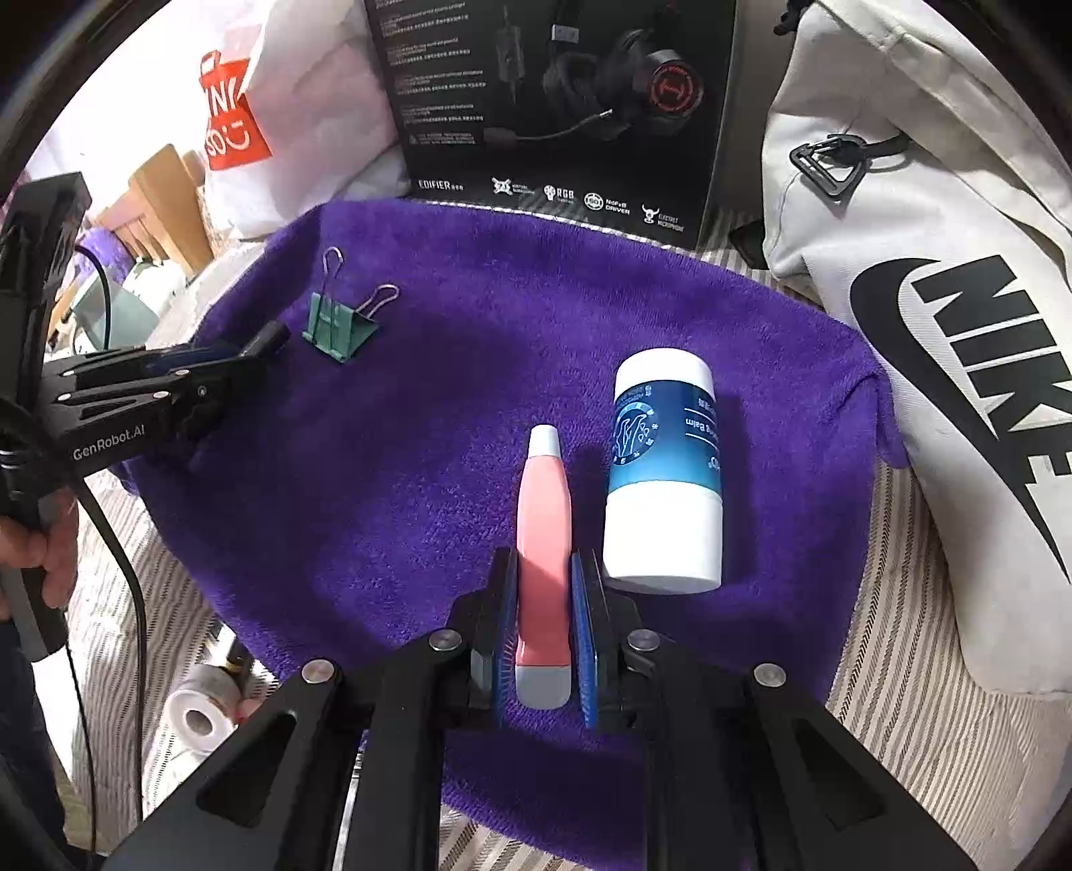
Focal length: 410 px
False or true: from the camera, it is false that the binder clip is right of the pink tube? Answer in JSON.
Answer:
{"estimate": "true"}
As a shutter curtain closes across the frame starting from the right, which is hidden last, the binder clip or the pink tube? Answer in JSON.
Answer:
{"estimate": "the binder clip"}
